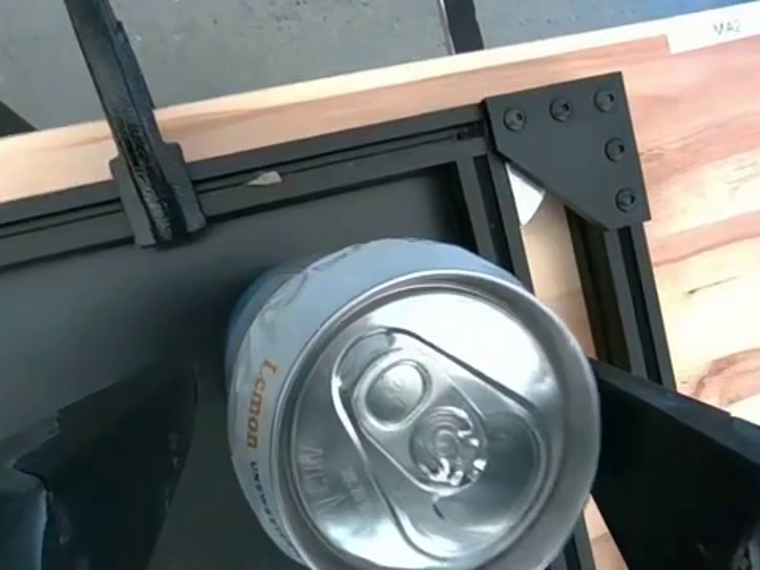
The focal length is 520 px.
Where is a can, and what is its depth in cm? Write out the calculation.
Location: (417, 425)
Edges: (228, 402), (597, 405)
Size in the image = sqrt((597 - 228)^2 + (405 - 402)^2) = 369 px
Real size ≈ 6.3 cm
Distance = focal length * real size / size in the image = 520 * 6.3 / 369 = 8.9 cm
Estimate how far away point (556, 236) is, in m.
0.202
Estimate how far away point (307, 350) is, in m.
0.078
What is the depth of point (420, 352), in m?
0.082
